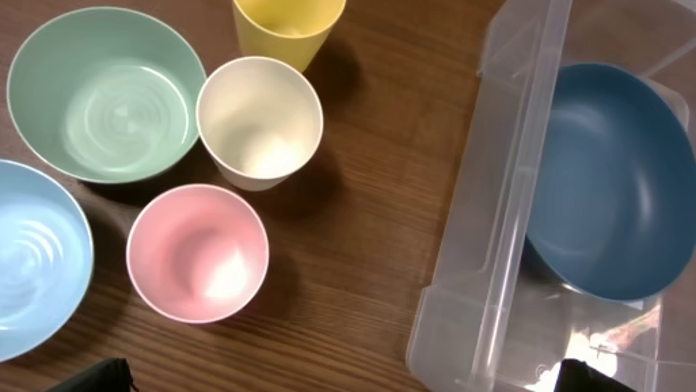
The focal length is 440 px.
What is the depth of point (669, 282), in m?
0.357
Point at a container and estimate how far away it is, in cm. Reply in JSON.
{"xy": [684, 343], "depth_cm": 42.1}
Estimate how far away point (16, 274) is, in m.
0.292
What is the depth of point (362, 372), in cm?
34.0
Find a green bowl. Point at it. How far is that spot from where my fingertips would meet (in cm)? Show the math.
Where the fingertips would meet: at (341, 380), depth ≈ 9.5 cm
Green bowl: at (107, 75), depth ≈ 32.4 cm
Forward = object depth - fingertip depth = 32.4 - 9.5 = 22.9 cm
Right of the fingertips ≈ -17.6 cm
Down from the fingertips ≈ -14.5 cm
Straight-line distance = √(forward² + right² + down²) = √(22.9² + (-17.6)² + (-14.5)²) = 32.3 cm
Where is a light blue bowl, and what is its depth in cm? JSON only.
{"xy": [2, 257], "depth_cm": 29.1}
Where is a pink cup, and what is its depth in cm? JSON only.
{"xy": [198, 244], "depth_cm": 31.7}
